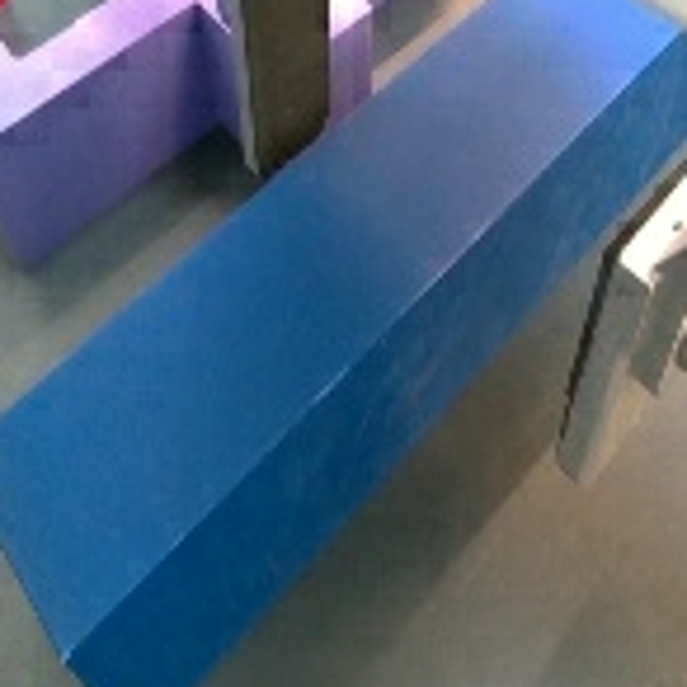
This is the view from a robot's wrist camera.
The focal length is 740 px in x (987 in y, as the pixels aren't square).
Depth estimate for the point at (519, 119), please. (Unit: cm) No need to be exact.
15

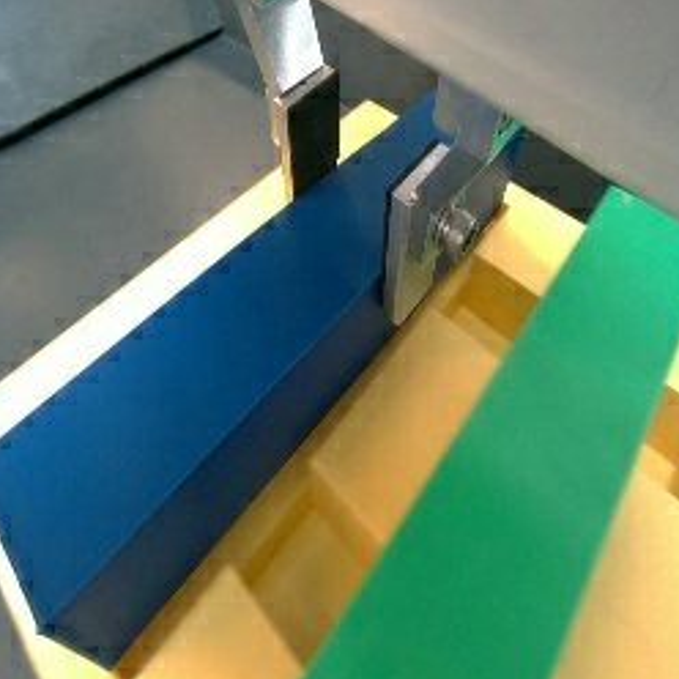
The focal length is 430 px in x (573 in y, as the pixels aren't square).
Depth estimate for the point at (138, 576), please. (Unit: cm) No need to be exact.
11

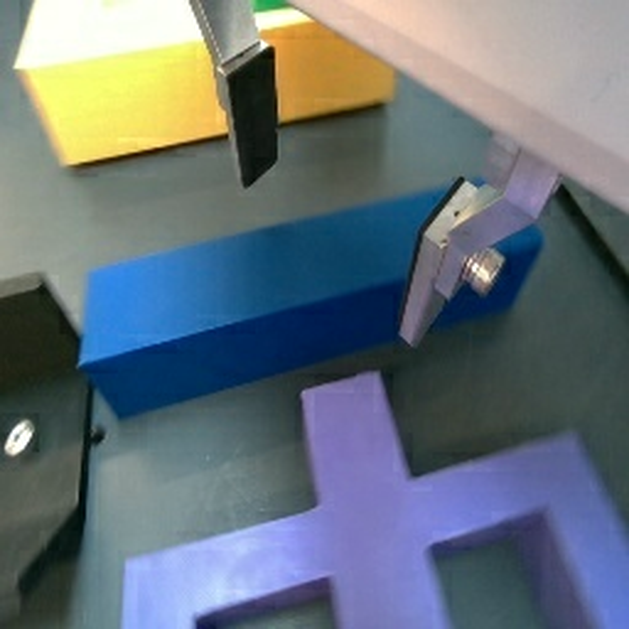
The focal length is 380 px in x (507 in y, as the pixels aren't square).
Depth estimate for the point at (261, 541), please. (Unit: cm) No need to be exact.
12

